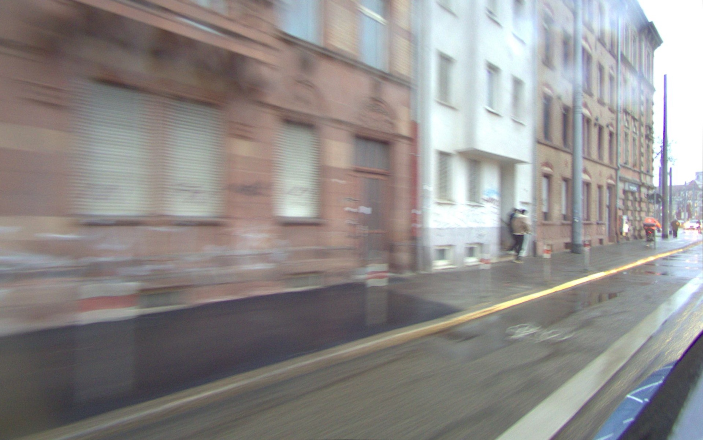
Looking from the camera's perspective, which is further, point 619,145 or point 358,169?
point 619,145

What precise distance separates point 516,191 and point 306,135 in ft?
33.1

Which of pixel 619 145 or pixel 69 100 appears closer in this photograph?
pixel 69 100

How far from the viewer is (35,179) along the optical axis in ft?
15.4

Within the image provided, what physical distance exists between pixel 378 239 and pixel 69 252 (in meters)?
6.32

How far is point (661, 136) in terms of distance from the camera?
109 feet

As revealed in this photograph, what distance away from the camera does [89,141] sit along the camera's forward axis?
5.31 meters

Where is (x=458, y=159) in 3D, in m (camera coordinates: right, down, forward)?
(3.38, -1.65, 11.03)

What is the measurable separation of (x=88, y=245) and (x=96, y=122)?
5.69 feet

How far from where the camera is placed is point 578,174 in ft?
51.3

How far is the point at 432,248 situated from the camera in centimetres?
1021

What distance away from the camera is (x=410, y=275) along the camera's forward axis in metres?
8.97

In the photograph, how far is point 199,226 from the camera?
6.13 meters

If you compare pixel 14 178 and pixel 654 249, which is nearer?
pixel 14 178

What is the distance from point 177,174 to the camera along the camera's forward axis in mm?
6101

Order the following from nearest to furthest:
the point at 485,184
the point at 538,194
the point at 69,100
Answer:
the point at 69,100 → the point at 485,184 → the point at 538,194

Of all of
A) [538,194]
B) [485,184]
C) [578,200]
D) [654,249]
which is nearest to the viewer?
[485,184]

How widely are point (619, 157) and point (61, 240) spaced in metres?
27.6

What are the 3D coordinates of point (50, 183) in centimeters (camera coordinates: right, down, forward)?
(-391, -41, 480)

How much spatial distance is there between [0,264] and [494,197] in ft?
40.4

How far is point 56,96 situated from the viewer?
4784 millimetres

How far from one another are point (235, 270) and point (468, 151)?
8.18m

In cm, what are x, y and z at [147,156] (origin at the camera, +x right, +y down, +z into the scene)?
(-319, -91, 582)
